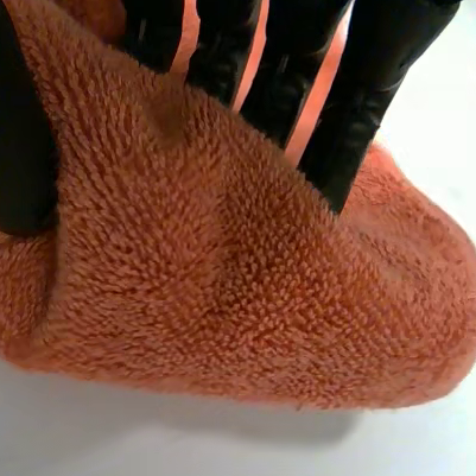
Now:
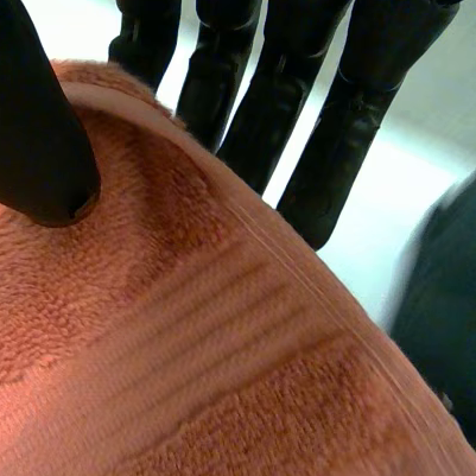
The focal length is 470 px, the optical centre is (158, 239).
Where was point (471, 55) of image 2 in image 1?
out of view
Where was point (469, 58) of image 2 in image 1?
out of view
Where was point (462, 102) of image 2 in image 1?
out of view
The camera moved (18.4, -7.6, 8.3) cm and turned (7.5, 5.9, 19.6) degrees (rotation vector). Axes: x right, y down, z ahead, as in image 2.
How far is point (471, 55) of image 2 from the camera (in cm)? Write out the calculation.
Match in image 1: out of view, so can't triangulate
Depth by eye ≈ 47.3 cm
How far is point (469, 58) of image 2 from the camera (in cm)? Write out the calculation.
Match in image 1: out of view, so can't triangulate
Depth by eye ≈ 47.5 cm
